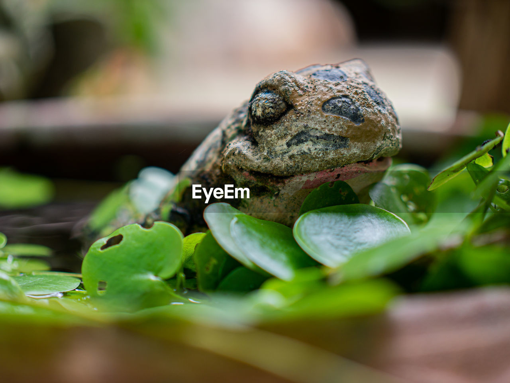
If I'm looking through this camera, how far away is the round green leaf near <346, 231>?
~174 mm.
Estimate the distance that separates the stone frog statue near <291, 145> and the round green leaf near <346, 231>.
~39 mm.
